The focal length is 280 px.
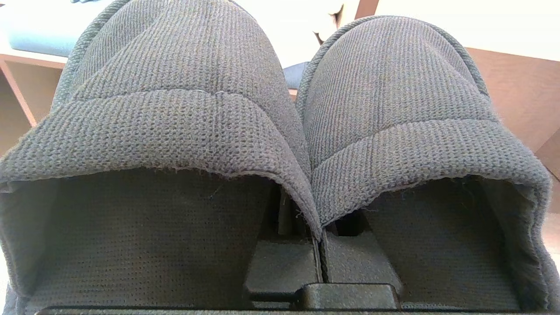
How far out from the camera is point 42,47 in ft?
2.140

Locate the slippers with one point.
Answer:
[280,110]

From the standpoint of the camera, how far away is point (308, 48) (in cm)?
63.1

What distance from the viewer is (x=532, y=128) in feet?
4.266

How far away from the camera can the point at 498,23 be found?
546 mm

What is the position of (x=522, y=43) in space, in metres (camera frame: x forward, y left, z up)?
(0.573, -0.491, 0.235)

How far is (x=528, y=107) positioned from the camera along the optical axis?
4.037ft

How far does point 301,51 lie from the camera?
2.073 feet

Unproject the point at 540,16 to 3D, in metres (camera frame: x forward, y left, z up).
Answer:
(0.535, -0.491, 0.270)

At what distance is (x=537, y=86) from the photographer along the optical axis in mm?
1167

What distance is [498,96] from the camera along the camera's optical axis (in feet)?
3.948
